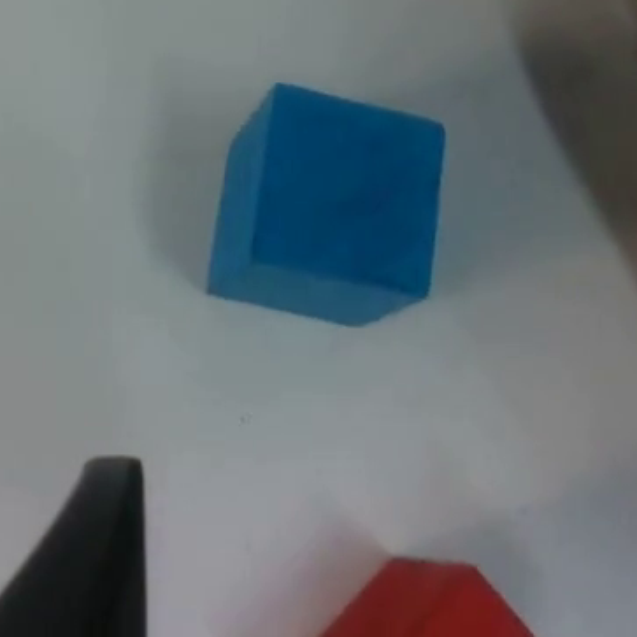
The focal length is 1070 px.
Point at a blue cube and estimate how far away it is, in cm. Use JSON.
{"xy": [327, 232], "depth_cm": 27.8}
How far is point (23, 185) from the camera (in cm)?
31.7
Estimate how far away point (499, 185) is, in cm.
34.7
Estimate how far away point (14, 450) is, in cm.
29.8
